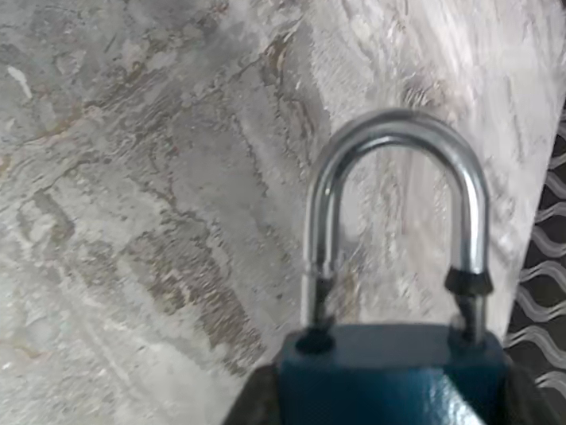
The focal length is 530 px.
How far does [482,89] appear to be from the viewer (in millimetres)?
526

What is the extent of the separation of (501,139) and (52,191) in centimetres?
47.0

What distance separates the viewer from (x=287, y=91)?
346 mm

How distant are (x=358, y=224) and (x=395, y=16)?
158mm

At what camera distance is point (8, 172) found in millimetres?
254

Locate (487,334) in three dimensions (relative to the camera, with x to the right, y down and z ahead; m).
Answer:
(0.034, 0.018, 0.089)

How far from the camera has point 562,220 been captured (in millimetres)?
702

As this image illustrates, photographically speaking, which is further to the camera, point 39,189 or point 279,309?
point 279,309

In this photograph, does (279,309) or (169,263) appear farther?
(279,309)

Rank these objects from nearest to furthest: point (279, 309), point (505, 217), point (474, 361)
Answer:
1. point (474, 361)
2. point (279, 309)
3. point (505, 217)

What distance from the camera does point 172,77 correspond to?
29.2 cm

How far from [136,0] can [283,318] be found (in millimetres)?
210

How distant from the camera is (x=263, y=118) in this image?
33.8 centimetres

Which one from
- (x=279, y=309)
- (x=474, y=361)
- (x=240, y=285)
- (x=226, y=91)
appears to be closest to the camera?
(x=474, y=361)

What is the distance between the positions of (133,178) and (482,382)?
0.777 feet

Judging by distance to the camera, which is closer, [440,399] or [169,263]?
[440,399]

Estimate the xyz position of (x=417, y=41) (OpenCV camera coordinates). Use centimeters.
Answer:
(11.5, -13.7, 43.4)

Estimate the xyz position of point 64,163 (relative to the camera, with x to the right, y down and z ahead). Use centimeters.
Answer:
(-9.6, -2.4, 26.8)

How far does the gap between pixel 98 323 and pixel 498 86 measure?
44.6 cm

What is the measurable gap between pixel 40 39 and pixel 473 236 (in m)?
0.22

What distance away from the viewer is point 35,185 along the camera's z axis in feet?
0.86

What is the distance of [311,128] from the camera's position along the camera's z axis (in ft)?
1.21

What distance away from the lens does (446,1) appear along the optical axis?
0.45 metres
